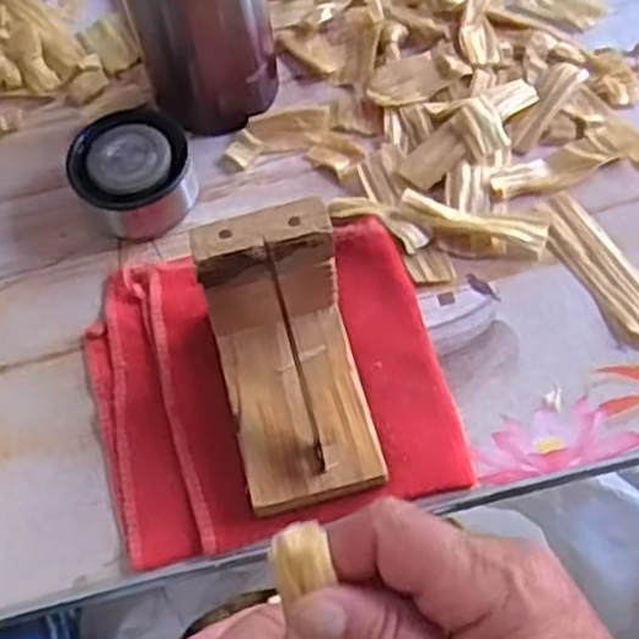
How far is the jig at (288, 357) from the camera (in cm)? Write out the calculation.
Endpoints: (254, 210), (322, 499)
Actual span ≈ 13.0 cm
Span in pixels = √((322 - 254)² + (499 - 210)²) = 297 px
Focal length ≈ 890 px
Depth = focal length × actual span / span in pixels = 890 × 13.0 / 297 = 39.0 cm
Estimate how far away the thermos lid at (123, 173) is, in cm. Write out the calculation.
Endpoints: (65, 173), (196, 173)
Actual span ≈ 7.0 cm
Span in pixels = 196 - 65 = 131 px
Depth = focal length × actual span / span in pixels = 890 × 7.0 / 131 = 47.6 cm
